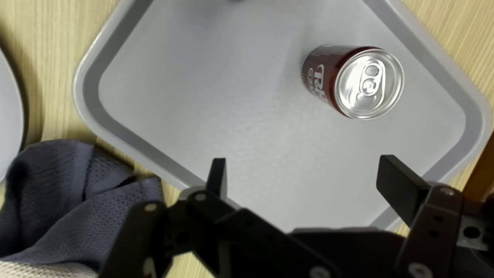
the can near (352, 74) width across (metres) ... 0.05
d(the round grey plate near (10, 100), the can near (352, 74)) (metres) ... 0.33
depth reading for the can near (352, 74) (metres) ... 0.21
